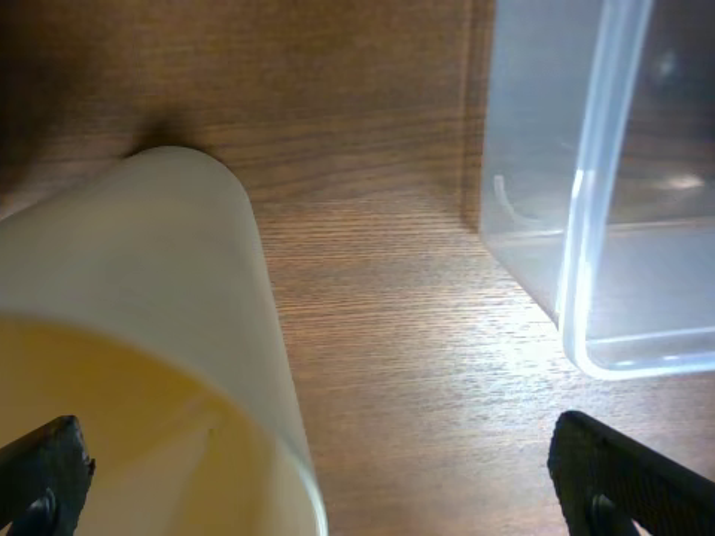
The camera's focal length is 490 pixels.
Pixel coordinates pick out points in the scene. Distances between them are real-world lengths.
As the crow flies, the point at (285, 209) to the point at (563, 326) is 0.129 m.
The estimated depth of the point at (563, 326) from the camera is 0.158 m.
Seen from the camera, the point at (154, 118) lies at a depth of 0.199 m.
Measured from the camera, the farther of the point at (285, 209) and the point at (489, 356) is the point at (489, 356).
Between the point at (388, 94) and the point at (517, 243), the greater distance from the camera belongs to the point at (517, 243).
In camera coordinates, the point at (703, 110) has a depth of 0.246 m.
